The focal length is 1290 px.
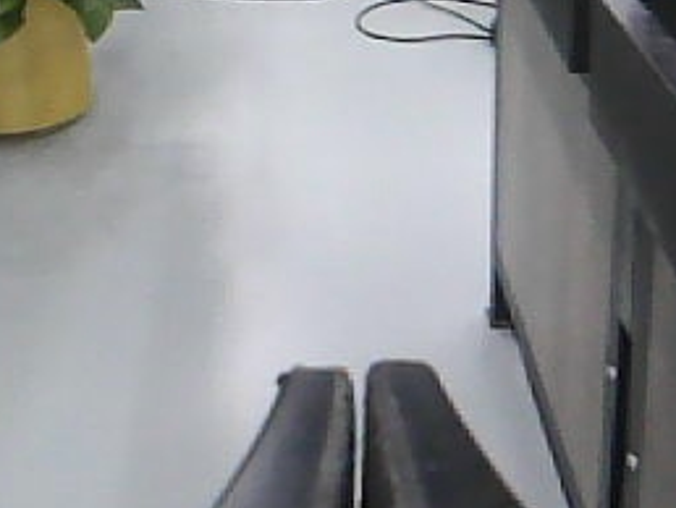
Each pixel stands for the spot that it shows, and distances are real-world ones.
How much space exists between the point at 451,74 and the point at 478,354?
1097 mm

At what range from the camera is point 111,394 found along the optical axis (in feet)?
5.81

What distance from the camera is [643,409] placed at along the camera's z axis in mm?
1033

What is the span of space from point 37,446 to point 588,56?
0.97 meters

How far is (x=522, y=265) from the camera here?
1.61 metres

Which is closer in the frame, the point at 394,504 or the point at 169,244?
the point at 394,504

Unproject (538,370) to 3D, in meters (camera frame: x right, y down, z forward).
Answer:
(0.239, 0.137, 1.555)

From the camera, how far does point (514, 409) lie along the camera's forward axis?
5.597 feet

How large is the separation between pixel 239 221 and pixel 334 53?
836 mm

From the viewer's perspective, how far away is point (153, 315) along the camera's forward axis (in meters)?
1.94

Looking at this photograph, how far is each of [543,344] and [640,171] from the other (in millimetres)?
674

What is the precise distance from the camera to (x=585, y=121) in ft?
3.96

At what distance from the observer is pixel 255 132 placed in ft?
8.30

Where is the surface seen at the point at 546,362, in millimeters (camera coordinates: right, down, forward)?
(238, 123, 1494)

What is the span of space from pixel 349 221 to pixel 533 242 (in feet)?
2.26

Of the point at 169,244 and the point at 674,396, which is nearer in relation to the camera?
the point at 674,396

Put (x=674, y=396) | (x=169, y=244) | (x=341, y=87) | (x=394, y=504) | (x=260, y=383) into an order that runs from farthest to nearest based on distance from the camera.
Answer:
(x=341, y=87), (x=169, y=244), (x=260, y=383), (x=674, y=396), (x=394, y=504)

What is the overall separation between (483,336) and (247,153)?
2.495 feet

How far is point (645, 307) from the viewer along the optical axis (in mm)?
1006

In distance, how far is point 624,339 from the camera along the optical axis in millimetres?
1120

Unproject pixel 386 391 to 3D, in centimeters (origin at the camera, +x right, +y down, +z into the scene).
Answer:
(0.4, 1.2, 11.1)

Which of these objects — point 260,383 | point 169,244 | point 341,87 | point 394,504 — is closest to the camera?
point 394,504
